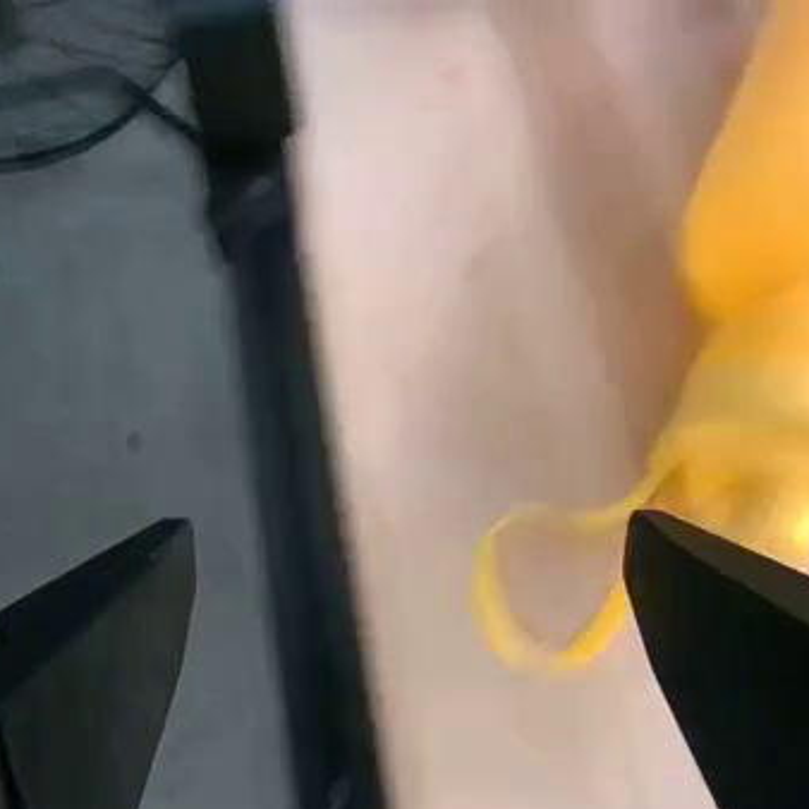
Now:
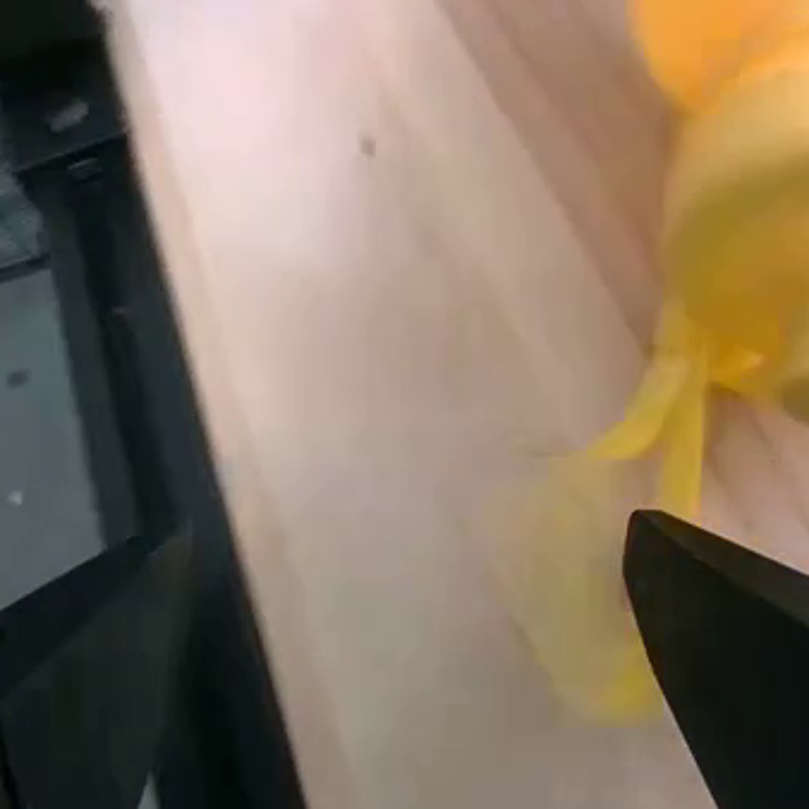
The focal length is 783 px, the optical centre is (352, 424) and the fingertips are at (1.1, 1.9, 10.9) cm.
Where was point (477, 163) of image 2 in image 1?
[552, 301]
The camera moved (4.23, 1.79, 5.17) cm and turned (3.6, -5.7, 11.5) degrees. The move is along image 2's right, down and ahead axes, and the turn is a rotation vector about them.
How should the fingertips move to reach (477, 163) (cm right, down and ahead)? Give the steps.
In image 1: (552, 301)
Lens distortion: small
Without the rotation = (552, 301) rotated by (-3.6, 5.7, -11.5) degrees = (610, 302)
Disparity in y = 302 - 163 = 139 px
Pixels from centre = 302 - 424 = -122 px
Depth = (focal length × move down - pixels from centre × move ahead) / disparity = (783 × 1.79 - (-122) × 5.17) / 139 = (1401.57 - (-630.74)) / 139 = 2032.31 / 139 = 14.6 cm
Right of the camera = (x - centre x) × depth / focal length = (477 - 352) × 14.6 / 783 = 2.3 cm
Down from the camera = (y - centre y) × depth / focal length = (163 - 424) × 14.6 / 783 = -4.9 cm
Offset = (right, down, depth) - fingertips = (2.3, -4.9, 14.6) - (1.1, 1.9, 10.9) = (1.2, -6.8, 3.7) cm
Between the fingers? no
